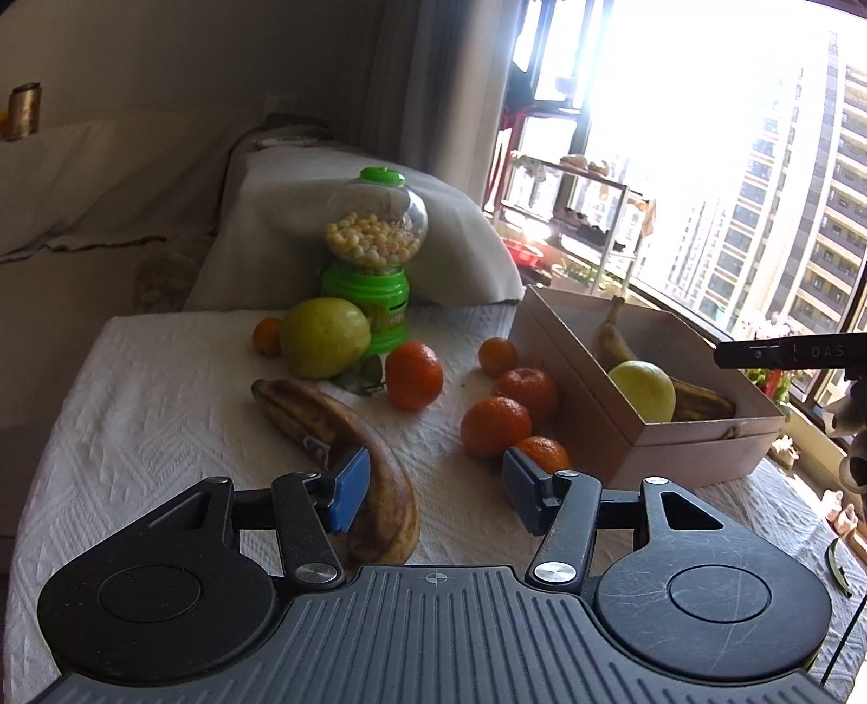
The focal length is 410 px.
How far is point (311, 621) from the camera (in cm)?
5.0
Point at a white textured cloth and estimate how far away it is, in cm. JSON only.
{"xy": [161, 411], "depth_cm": 22.1}
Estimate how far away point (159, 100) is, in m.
0.713
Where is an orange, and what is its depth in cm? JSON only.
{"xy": [413, 372], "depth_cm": 26.5}
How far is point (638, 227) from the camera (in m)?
1.898
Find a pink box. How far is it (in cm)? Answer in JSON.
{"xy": [609, 443], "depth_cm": 22.5}
